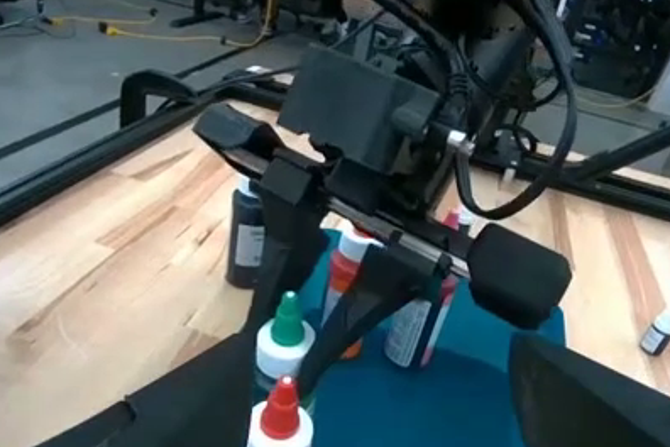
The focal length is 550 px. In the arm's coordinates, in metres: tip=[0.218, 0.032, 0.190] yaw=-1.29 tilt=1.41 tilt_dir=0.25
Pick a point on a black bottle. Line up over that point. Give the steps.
Black bottle: pixel (249, 224)
Where the gripper would land: below the picture
Offset right in the picture ≈ -0.053 m
Offset up in the picture ≈ 0.284 m
Picture right, in the arm's axes = (cos(yaw), sin(yaw)) = (cos(-1.29), sin(-1.29)) = (0.277, -0.961)
Picture up, in the arm's axes = (-sin(yaw), cos(yaw)) = (0.961, 0.277)
Move = offset right * picture right + offset up * picture up = -0.053 * (0.277, -0.961) + 0.284 * (0.961, 0.277) = (0.258, 0.130) m
New position = tip + move = (0.218, 0.032) + (0.258, 0.130) = (0.476, 0.162) m
Distance to move = sqrt(0.258^2 + 0.130^2) = 0.289 m
Lined up before moving (within 0.02 m)? 0.289 >= 0.02, so no
